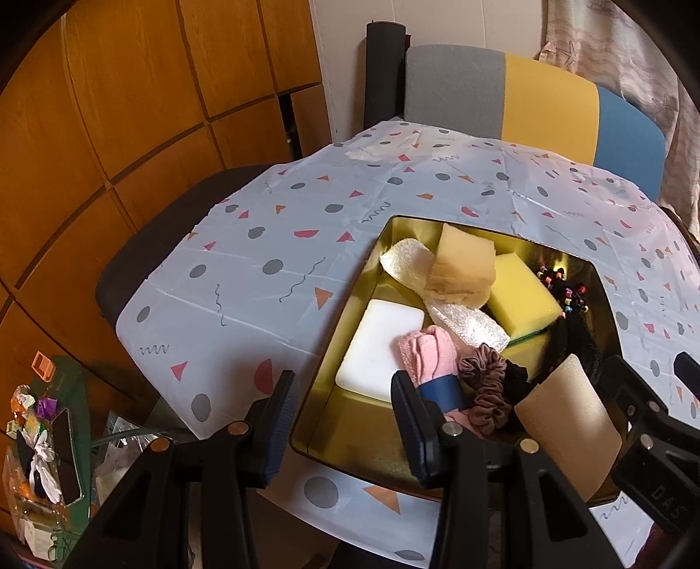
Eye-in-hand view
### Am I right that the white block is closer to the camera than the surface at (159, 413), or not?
yes

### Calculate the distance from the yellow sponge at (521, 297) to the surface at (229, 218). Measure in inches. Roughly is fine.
approximately 20 inches

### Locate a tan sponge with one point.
(463, 266)

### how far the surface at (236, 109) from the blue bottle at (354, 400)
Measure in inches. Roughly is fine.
not in view

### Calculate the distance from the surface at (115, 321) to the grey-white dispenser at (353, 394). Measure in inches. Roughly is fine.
no grey-white dispenser visible

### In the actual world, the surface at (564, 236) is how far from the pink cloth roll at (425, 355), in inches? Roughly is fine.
approximately 15 inches

